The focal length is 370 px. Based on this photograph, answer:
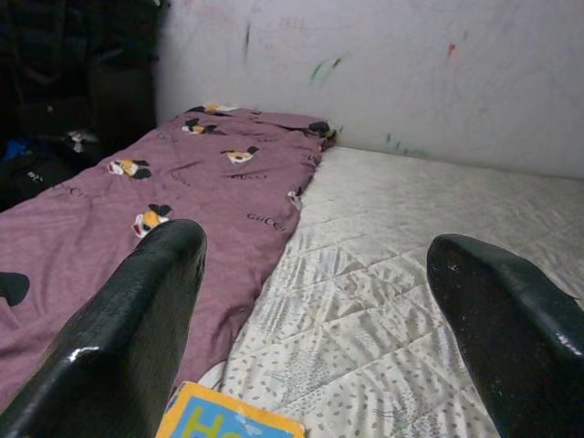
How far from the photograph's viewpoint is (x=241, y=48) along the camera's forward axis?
1.330 metres

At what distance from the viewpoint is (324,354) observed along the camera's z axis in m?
0.535

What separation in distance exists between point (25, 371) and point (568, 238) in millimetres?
1092

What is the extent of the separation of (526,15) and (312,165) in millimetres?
794

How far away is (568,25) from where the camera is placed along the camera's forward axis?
1.105 meters

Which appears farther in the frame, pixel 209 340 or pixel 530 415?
pixel 209 340

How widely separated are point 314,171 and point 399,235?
379 mm

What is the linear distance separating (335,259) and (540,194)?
79.2 centimetres

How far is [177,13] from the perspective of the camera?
4.325ft

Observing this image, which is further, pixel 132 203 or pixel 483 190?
pixel 483 190

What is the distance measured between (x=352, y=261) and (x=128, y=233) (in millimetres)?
448

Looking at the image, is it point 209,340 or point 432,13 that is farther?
point 432,13

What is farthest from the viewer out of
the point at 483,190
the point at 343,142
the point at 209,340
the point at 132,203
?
the point at 343,142

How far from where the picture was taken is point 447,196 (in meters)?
1.061

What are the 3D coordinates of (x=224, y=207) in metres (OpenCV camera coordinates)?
(-0.158, -0.027, 0.853)

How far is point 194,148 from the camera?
115.0cm

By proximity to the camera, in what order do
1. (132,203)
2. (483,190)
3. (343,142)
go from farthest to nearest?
(343,142) → (483,190) → (132,203)

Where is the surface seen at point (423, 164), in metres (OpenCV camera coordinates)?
(0.450, -0.189, 1.280)

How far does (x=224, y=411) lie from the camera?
43.5 cm

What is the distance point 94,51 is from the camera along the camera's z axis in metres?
1.087

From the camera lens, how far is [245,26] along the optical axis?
129.7 centimetres

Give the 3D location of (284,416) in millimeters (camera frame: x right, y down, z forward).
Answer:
(-11, 238, 447)

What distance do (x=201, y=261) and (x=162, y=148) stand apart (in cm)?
112.5
